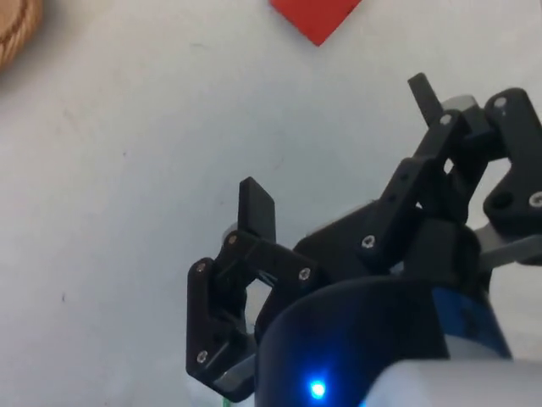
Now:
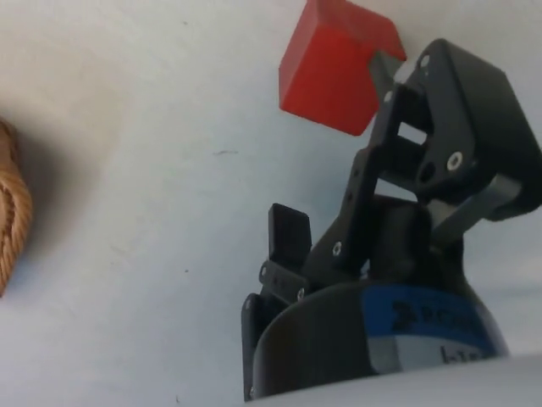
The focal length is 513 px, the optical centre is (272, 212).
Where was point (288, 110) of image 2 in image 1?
[276, 8]
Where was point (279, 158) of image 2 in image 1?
[241, 66]
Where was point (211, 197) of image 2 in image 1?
[173, 86]
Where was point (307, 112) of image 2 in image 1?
[291, 14]
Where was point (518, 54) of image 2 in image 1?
[430, 36]
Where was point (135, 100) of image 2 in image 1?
out of view
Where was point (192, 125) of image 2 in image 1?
[182, 13]
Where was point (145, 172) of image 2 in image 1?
[125, 44]
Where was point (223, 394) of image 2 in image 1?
[110, 299]
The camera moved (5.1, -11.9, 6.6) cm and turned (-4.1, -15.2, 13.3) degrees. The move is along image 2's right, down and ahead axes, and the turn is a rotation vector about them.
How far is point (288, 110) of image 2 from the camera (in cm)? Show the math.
In image 1: (276, 8)
Lens distortion: small
With the camera's turn undone = (276, 8) rotated by (4.1, 15.2, -13.3) degrees = (361, -53)
Parallax in y = -53 - 110 = -163 px
Pixels from centre = -53 - 212 = -265 px
Depth = (focal length * move down - pixels from centre * move ahead) / parallax = (513 * (-11.9) - (-265) * 6.6) / (-163) = (-6104.7 - (-1749)) / (-163) = -4355.7 / (-163) = 26.7 cm
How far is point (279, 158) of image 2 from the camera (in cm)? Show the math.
In image 1: (241, 66)
Lens distortion: small
With the camera's turn undone = (241, 66) rotated by (4.1, 15.2, -13.3) degrees = (340, 19)
Parallax in y = 19 - 158 = -139 px
Pixels from centre = 19 - 212 = -193 px
Depth = (focal length * move down - pixels from centre * move ahead) / parallax = (513 * (-11.9) - (-193) * 6.6) / (-139) = (-6104.7 - (-1273.8)) / (-139) = -4830.9 / (-139) = 34.8 cm
